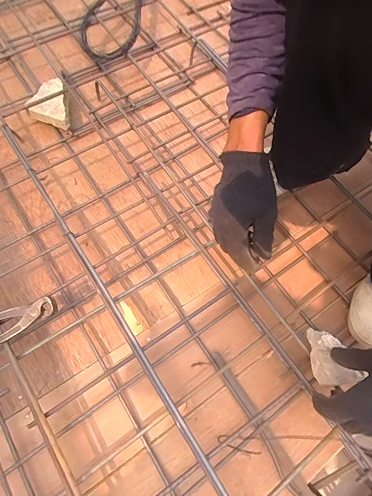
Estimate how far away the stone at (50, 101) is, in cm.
60.4
